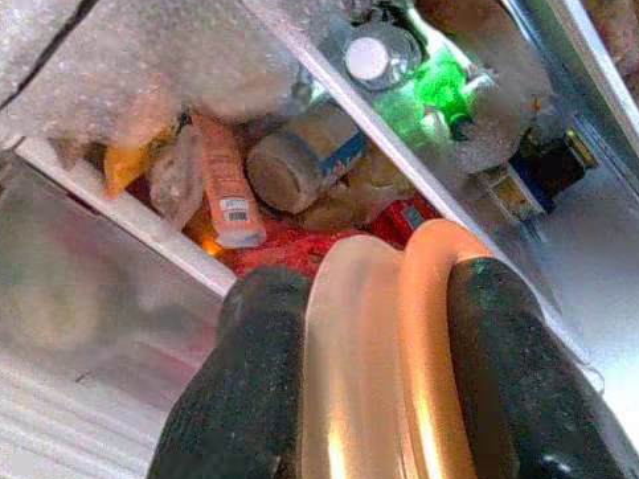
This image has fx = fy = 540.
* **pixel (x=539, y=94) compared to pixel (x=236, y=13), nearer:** pixel (x=236, y=13)
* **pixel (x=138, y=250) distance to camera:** 49.2 cm
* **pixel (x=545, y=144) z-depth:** 71.3 cm
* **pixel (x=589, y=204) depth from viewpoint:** 69.9 cm
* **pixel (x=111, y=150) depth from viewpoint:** 45.5 cm
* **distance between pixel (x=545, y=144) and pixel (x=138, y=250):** 53.1 cm
